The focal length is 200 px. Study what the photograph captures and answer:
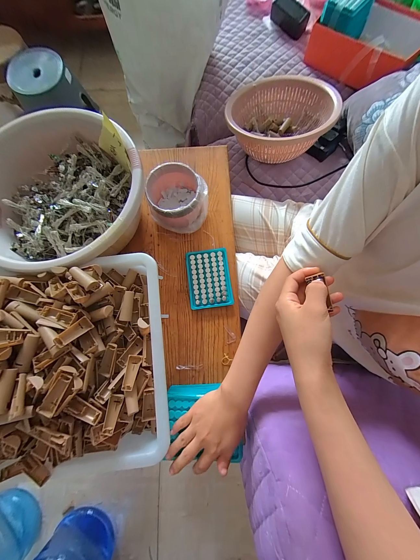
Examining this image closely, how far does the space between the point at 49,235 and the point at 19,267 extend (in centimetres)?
7.4

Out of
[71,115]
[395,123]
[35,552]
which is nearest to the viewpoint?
[395,123]

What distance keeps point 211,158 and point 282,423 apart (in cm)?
57.6

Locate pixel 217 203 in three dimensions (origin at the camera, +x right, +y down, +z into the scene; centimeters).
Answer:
(2.0, -19.0, 49.9)

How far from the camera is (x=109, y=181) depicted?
1.385 feet

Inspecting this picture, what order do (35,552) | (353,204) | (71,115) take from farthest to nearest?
(35,552), (71,115), (353,204)

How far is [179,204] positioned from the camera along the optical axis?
1.599ft

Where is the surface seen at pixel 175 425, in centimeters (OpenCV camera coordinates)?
(-5.5, 23.2, 31.9)

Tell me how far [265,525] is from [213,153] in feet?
2.22

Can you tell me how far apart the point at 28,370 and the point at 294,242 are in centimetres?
39.9

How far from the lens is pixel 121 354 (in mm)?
319

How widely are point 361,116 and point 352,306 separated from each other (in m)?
0.54

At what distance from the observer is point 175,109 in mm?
779

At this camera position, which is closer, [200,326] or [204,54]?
[200,326]

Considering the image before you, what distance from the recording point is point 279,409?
313 mm

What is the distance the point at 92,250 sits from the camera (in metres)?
0.34

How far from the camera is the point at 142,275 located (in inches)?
15.23

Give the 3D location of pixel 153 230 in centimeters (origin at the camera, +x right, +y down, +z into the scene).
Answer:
(-13.8, -12.0, 48.5)

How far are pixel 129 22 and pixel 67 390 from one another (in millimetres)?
958

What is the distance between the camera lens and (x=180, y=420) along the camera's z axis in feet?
1.04

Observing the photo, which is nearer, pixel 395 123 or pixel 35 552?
pixel 395 123

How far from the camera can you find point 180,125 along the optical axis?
0.85 m

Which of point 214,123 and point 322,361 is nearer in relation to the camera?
point 322,361
